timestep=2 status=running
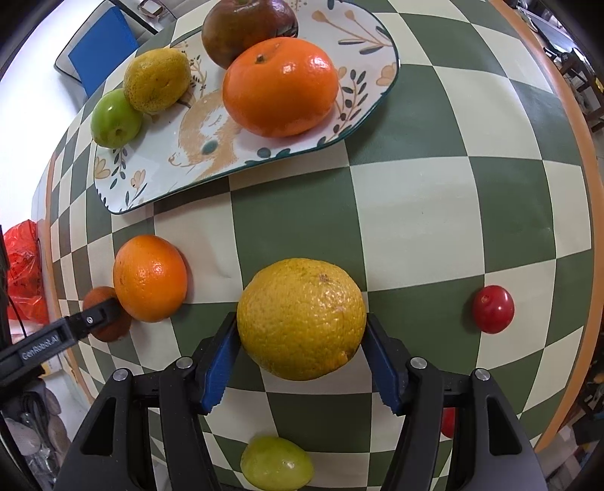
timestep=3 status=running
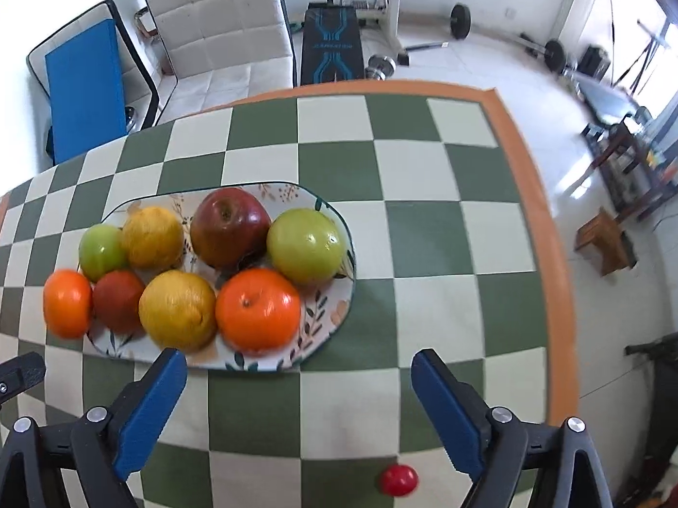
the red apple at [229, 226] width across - 6.0 cm
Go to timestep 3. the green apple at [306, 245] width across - 5.5 cm
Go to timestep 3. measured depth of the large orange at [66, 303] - 18.8 cm
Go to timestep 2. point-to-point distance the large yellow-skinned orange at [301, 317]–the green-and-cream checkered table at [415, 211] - 8.9 cm
